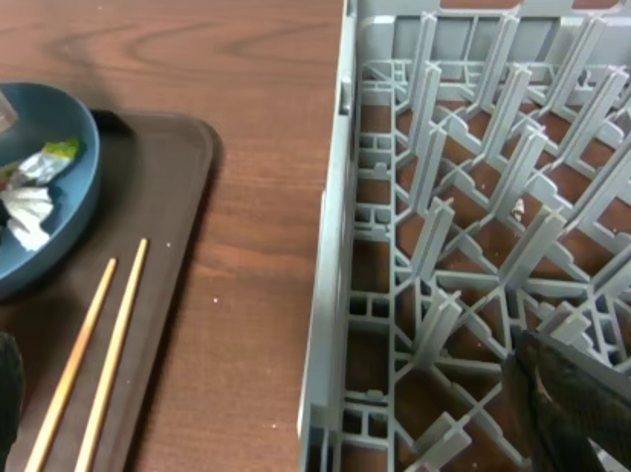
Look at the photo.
Are my fingertips within 0.1 metres of the grey rack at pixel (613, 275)?
no
